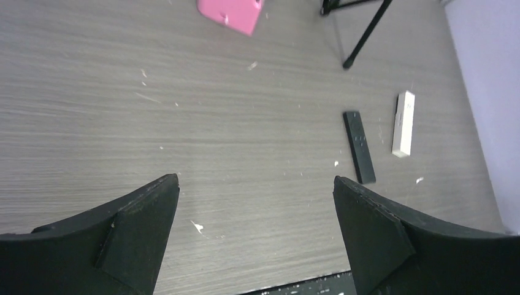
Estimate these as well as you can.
Is the gap between the fingertips and the slim black remote control smaller than 33 centimeters? -> no
